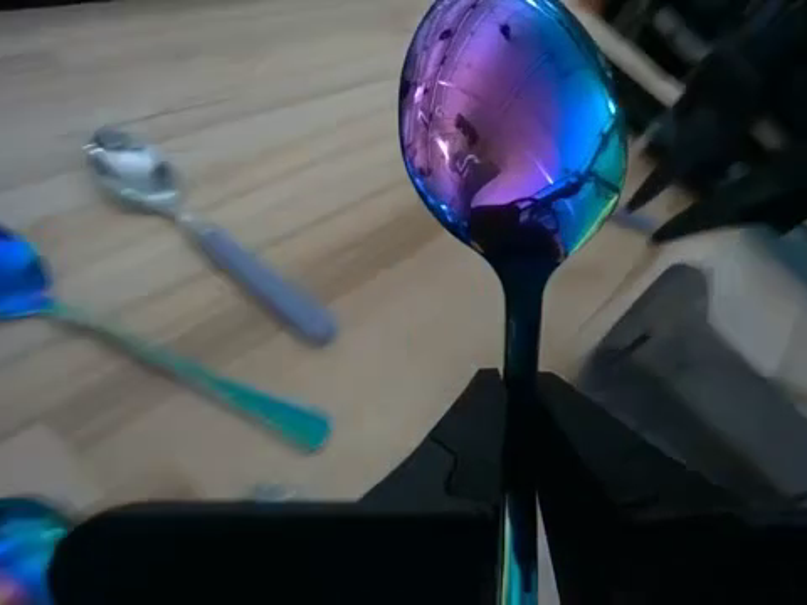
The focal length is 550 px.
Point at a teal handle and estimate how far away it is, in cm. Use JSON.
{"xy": [293, 420], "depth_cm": 26.0}
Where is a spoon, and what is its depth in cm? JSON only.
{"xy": [131, 168], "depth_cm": 28.4}
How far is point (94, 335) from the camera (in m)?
0.25
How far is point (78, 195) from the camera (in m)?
0.28
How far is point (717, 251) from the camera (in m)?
0.51
